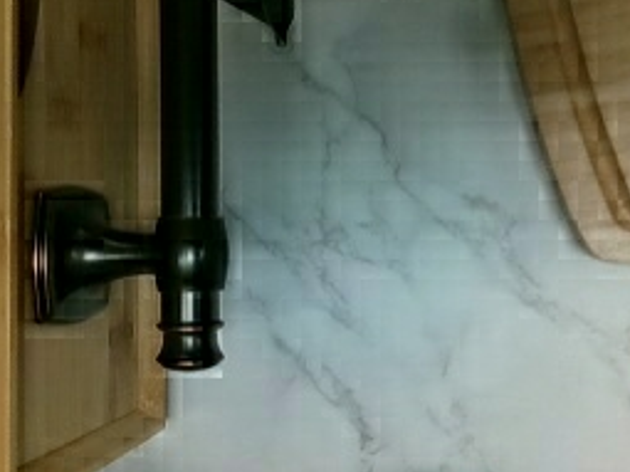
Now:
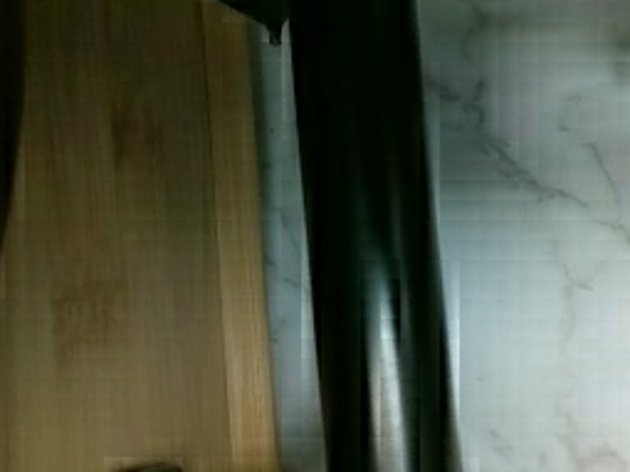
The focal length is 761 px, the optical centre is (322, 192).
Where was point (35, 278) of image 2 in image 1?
[41, 89]
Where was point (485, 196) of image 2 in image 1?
[290, 90]
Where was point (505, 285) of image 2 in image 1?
[296, 139]
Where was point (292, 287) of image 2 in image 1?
hidden
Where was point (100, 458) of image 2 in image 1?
[65, 175]
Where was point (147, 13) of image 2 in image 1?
out of view
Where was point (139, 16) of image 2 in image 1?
out of view
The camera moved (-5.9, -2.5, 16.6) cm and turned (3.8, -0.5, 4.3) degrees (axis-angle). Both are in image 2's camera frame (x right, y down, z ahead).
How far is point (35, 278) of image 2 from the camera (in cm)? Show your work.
Match in image 1: (41, 89)
Lens distortion: small
Corrected for the turn = (41, 89) rotated by (-3.8, 0.5, -4.3) degrees = (45, 161)
Disparity in y = 161 − 278 = -117 px
Pixels from centre = 161 − 192 = -31 px
Depth = (focal length × move down − pixels from centre × move ahead) / disparity = (761 × (-2.5) − (-31) × 16.6) / (-117) = (-1902.5 − (-514.6)) / (-117) = -1387.9 / (-117) = 11.9 cm
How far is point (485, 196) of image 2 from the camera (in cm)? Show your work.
Match in image 1: (290, 90)
Lens distortion: small
Corrected for the turn = (290, 90) rotated by (-3.8, 0.5, -4.3) degrees = (291, 143)
Disparity in x = 291 − 485 = -194 px
Pixels from centre = 291 − 322 = -31 px
Depth = (focal length × move right − pixels from centre × move ahead) / disparity = (761 × (-5.9) − (-31) × 16.6) / (-194) = (-4489.9 − (-514.6)) / (-194) = -3975.3 / (-194) = 20.5 cm
